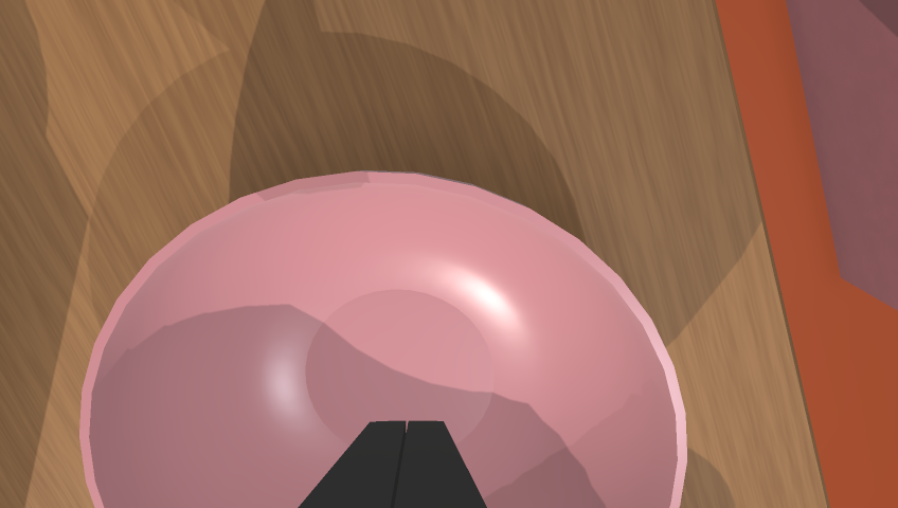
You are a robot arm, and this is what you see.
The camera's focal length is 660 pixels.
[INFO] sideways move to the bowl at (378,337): 2 centimeters to the left.
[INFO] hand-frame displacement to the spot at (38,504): 17 centimeters to the left, 10 centimeters down, 12 centimeters forward.
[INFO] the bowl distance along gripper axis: 11 centimeters.
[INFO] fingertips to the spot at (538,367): 12 centimeters.
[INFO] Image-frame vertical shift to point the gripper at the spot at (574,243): Up.
